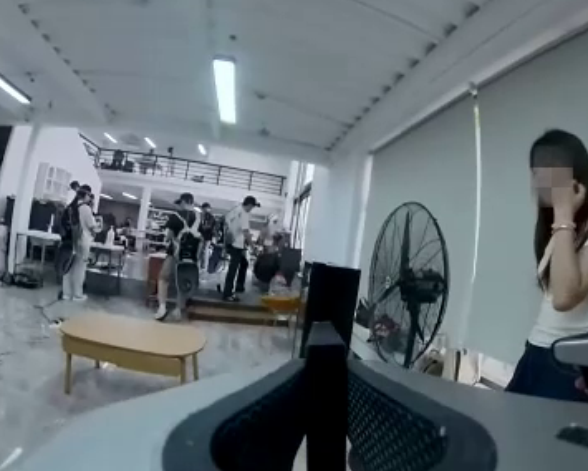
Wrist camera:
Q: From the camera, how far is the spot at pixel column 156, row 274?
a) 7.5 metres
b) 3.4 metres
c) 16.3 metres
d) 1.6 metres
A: b
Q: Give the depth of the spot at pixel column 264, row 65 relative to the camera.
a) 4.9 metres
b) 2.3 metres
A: b
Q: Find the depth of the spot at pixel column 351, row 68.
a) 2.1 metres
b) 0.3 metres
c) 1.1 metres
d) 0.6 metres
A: a
